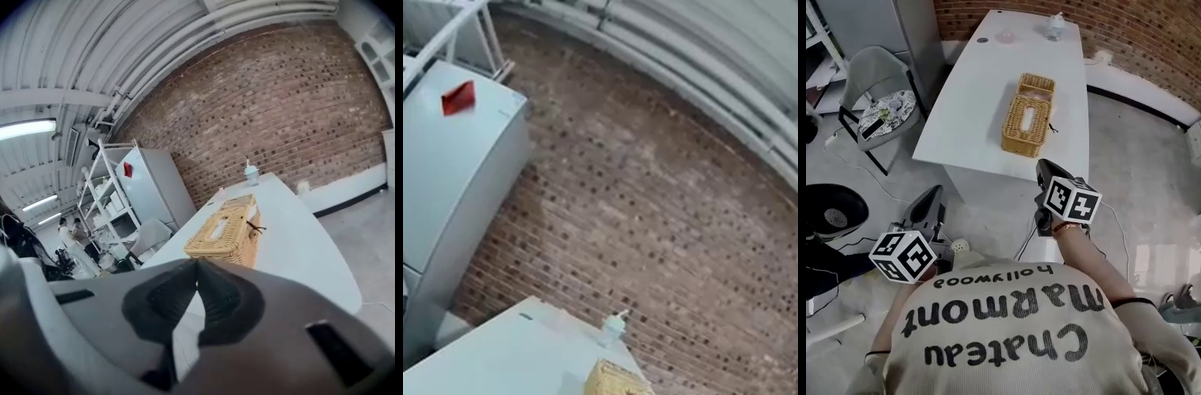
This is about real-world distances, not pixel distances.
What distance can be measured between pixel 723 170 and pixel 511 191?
1.561 m

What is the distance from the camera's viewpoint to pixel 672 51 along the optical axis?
1.712m

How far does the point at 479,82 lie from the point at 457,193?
0.510 meters

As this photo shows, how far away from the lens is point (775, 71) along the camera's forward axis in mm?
1641

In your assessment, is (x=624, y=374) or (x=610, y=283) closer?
(x=624, y=374)

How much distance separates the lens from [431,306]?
1.043 metres

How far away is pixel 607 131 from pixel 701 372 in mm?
1918

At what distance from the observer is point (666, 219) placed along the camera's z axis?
1.691 metres

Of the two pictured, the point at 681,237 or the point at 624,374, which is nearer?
the point at 624,374

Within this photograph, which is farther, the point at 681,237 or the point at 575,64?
the point at 575,64

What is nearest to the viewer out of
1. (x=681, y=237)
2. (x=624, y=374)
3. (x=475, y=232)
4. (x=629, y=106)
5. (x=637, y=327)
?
(x=624, y=374)

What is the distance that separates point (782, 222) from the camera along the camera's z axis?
1848mm

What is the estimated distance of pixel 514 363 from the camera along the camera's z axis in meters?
0.465

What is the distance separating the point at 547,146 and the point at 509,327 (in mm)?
1281

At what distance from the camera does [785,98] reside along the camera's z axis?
175.7 cm

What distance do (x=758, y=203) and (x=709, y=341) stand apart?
1.201 m

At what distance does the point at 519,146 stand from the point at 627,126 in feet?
2.690

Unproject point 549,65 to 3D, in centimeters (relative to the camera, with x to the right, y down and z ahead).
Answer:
(-38.5, -100.7, 188.5)

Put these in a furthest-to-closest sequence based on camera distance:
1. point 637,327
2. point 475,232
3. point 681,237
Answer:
point 681,237
point 637,327
point 475,232

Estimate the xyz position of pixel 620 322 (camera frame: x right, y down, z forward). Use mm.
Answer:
(89, 556, 1004)

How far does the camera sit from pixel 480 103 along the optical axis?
1.055m

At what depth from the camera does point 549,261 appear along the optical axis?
4.966 ft

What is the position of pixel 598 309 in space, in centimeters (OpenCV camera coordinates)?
(-2.3, 71.2, 147.0)
